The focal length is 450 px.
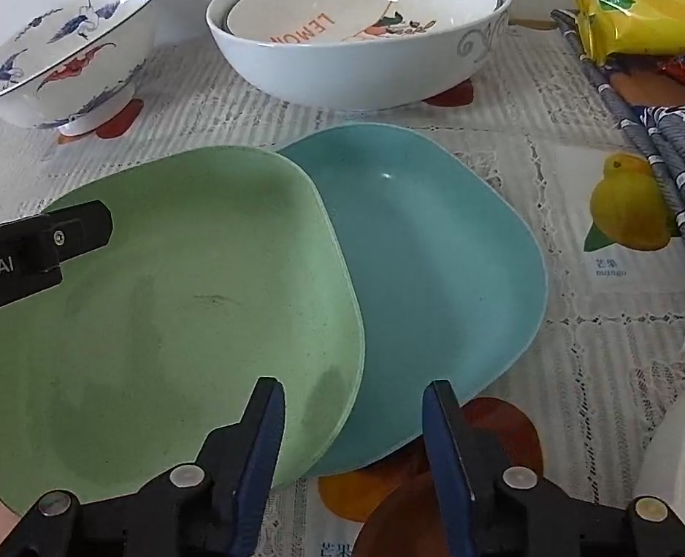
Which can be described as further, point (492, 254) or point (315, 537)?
point (492, 254)

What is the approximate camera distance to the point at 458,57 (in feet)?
0.684

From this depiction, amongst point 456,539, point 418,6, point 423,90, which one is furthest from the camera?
point 418,6

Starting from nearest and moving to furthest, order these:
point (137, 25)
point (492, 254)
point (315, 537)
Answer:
point (315, 537) → point (492, 254) → point (137, 25)

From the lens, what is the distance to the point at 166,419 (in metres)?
0.146

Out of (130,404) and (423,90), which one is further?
(423,90)

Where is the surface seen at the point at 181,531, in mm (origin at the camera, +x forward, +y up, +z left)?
(62, -41, 27)

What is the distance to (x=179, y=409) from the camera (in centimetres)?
14.8

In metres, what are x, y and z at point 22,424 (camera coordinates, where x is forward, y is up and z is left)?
(0.126, -0.052, 0.116)

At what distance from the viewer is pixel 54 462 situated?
124 mm

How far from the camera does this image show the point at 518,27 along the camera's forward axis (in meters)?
0.323

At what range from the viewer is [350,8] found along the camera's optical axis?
0.312 meters

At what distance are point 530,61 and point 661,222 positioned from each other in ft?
0.540

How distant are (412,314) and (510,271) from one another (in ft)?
0.142

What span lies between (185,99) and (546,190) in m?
0.255

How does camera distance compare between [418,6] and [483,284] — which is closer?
[483,284]

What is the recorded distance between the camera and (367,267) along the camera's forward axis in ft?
0.643

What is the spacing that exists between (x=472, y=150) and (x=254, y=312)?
151 millimetres

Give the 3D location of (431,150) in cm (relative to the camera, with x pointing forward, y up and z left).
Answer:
(19.7, 5.8, -4.0)

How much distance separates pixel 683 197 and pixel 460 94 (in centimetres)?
15.5

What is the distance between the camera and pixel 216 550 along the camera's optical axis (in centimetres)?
6.2

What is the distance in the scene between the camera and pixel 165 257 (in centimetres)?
17.6

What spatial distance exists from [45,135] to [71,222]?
0.871 feet
